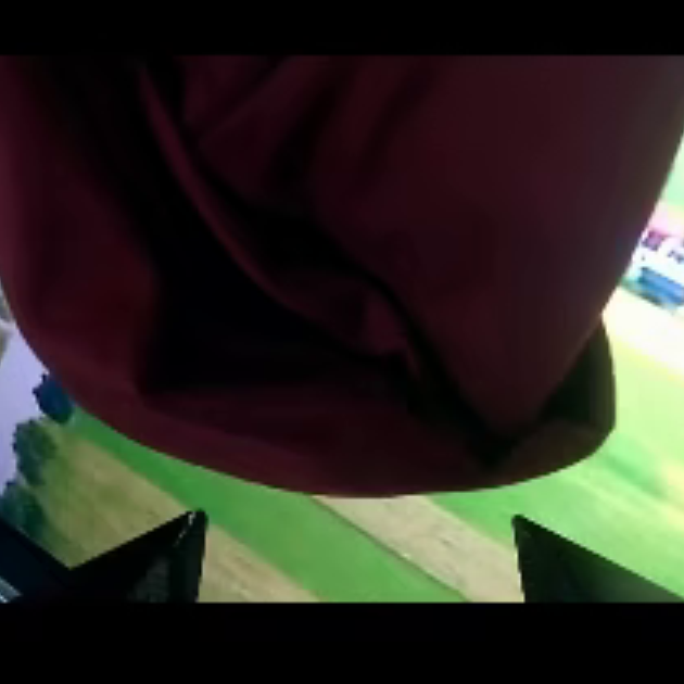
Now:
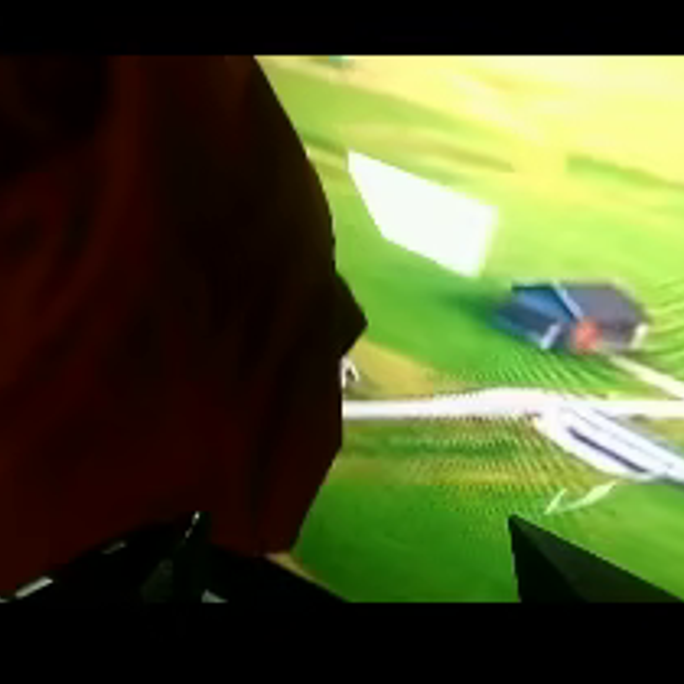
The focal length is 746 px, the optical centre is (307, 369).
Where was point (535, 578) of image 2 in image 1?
on the gripper
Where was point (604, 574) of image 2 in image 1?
on the gripper
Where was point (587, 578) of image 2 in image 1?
on the gripper
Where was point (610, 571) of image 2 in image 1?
on the gripper
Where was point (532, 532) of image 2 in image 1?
on the gripper
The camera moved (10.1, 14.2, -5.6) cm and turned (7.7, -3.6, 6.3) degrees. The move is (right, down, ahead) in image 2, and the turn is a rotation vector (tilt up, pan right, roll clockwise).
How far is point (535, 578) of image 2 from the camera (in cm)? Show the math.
Match in image 1: it moves with the camera, so can't triangulate
Depth ≈ 17.1 cm
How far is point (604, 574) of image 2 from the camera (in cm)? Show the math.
Match in image 1: it moves with the camera, so can't triangulate
Depth ≈ 14.8 cm
